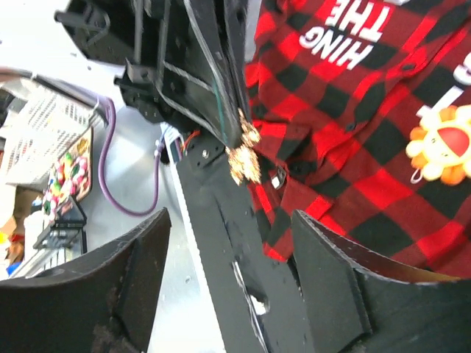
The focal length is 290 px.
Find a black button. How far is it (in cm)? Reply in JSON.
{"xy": [408, 66], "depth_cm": 30.1}
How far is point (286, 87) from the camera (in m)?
0.38
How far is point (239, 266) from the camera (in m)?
0.35
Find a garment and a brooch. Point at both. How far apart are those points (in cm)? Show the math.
Garment: pixel (346, 73), depth ≈ 34.3 cm
Brooch: pixel (438, 150), depth ≈ 25.0 cm
Gap across the image ≈ 11.0 cm
Depth gap = 34.3 - 25.0 = 9.3 cm
Straight-line distance = √(gap across the image² + depth gap²) = √(11.0² + 9.3²) = 14.4 cm
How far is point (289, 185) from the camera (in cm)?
31.9
